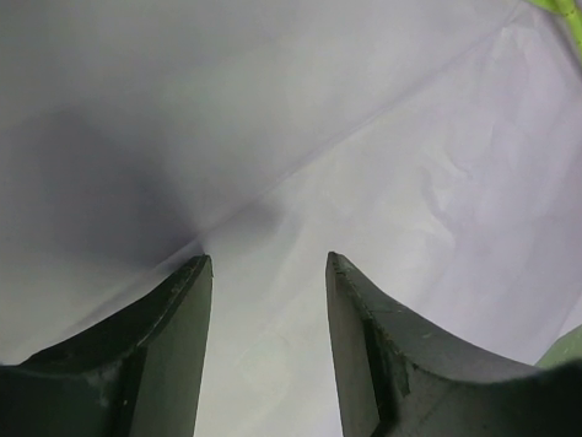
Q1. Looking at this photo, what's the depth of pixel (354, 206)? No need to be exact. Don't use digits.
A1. Eighteen centimetres.

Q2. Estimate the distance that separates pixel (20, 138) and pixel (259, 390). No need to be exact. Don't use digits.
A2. Thirteen centimetres.

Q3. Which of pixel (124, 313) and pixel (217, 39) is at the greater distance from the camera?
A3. Pixel (217, 39).

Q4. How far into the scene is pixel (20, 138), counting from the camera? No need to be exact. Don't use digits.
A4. Ten centimetres.

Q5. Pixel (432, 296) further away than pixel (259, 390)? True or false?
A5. True.

